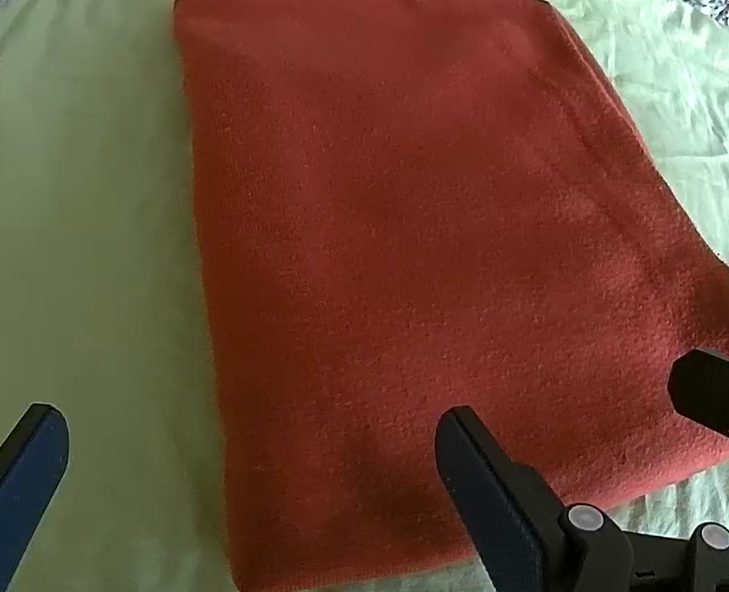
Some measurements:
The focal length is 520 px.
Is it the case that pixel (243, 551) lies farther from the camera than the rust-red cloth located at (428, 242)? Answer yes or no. No
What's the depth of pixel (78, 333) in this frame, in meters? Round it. 0.17 m
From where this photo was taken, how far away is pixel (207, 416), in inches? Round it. 7 in
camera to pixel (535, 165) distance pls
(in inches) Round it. 8 in
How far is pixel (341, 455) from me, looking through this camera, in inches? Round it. 6 in
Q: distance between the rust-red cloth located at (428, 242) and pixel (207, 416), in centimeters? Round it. 10 cm
